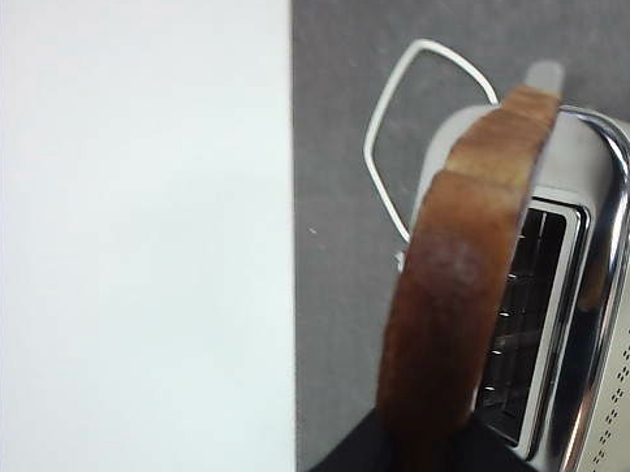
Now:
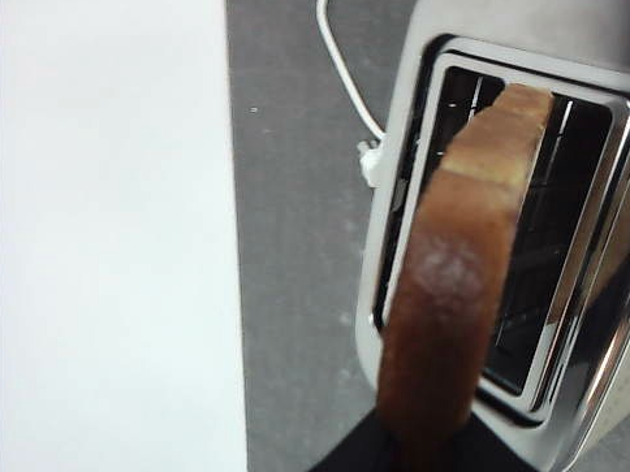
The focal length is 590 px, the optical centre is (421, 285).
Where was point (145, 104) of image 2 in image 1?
[224, 229]
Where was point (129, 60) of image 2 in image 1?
[214, 195]
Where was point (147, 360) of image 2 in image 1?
[212, 451]
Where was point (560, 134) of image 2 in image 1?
[540, 237]
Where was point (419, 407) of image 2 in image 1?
on the gripper
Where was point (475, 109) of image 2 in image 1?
hidden
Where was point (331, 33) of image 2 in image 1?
[375, 168]
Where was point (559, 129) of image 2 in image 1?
[538, 233]
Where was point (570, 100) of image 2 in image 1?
[539, 212]
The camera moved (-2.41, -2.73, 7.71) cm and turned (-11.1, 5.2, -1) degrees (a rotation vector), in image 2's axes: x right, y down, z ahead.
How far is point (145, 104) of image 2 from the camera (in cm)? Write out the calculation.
Match in image 1: (224, 229)
Lens distortion: small
Corrected for the turn = (224, 229) rotated by (11.1, -5.2, 1) degrees = (155, 101)
Parallax in x = 155 - 145 = 10 px
Pixels from centre = 155 - 421 = -266 px
Depth = (focal length * move right - pixels from centre * move ahead) / parallax = (590 * (-2.41) - (-266) * 7.71) / 10 = (-1421.9 - (-2050.86)) / 10 = 628.96 / 10 = 62.9 cm
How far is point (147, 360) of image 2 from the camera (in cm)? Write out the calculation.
Match in image 1: (212, 451)
Lens distortion: small
Corrected for the turn = (212, 451) rotated by (11.1, -5.2, 1) degrees = (156, 332)
Parallax in y = 332 - 360 = -28 px
Pixels from centre = 332 - 285 = 47 px
Depth = (focal length * move down - pixels from centre * move ahead) / parallax = (590 * (-2.73) - 47 * 7.71) / (-28) = (-1610.7 - 362.37) / (-28) = -1973.07 / (-28) = 70.5 cm
